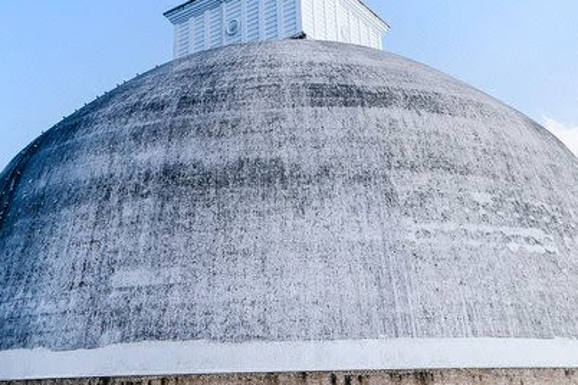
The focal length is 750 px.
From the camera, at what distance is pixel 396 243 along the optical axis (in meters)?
19.6

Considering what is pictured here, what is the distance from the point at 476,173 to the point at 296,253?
6135 mm

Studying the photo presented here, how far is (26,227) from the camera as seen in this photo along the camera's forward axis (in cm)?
2237

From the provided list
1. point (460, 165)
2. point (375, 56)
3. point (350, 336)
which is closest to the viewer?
point (350, 336)

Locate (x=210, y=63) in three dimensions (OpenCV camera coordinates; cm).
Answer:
(-273, -448, 2560)

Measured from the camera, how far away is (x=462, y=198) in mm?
21005

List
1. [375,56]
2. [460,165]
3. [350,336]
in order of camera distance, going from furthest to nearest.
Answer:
[375,56], [460,165], [350,336]

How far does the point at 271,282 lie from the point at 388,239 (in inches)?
130

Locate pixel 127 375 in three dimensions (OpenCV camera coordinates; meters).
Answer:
(-3.98, 4.49, 18.43)

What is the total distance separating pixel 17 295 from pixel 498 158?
1456 centimetres

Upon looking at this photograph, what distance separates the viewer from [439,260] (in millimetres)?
19707

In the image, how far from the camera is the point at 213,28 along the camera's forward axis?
3259cm

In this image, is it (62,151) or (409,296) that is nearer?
(409,296)

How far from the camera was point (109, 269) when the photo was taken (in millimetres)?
19941

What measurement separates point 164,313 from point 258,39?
15.5 meters

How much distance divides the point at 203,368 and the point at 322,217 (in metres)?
4.92

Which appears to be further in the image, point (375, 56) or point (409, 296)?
point (375, 56)

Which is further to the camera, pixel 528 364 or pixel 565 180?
pixel 565 180

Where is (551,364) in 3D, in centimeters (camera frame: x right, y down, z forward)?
(652, 426, 1938)

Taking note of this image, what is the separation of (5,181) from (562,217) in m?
18.2

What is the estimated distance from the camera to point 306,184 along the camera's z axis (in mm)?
20366

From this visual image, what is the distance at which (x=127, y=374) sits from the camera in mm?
18461

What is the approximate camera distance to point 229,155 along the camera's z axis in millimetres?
21147
